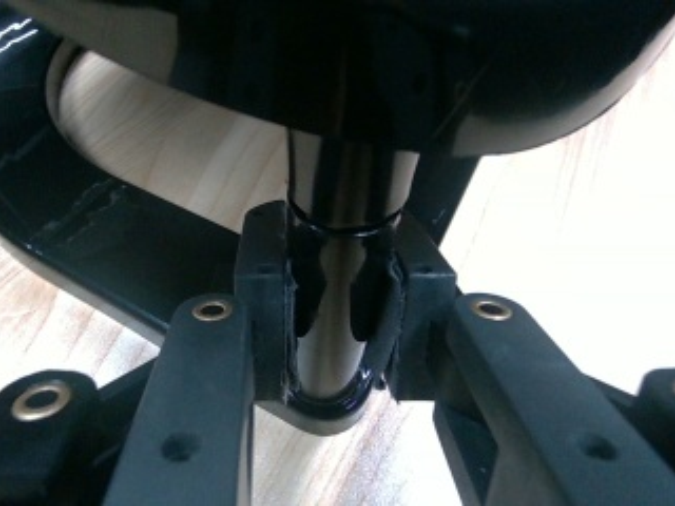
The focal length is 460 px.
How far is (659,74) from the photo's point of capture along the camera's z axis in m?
0.229

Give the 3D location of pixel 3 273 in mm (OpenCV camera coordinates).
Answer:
(-109, 7, 138)

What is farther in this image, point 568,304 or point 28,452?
point 568,304

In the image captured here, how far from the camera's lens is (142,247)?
4.81 inches

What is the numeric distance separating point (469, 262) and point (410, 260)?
0.079 m

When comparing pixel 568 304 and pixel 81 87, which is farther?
pixel 81 87

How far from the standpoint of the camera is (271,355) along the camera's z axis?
82mm

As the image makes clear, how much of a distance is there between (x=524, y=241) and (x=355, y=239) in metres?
0.105

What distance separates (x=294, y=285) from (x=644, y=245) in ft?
0.454

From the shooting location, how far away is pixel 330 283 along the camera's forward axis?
0.267 feet

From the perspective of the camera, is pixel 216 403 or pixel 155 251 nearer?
pixel 216 403

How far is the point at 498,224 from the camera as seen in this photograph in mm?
166

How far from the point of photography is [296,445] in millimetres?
116

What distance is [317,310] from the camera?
0.280 ft

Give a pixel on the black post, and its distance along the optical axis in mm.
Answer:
(338, 306), 85 mm

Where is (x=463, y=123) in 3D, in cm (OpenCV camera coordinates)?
(1.3, -1.4, 4.9)

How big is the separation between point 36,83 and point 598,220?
21.6 centimetres

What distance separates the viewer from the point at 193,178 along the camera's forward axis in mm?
169
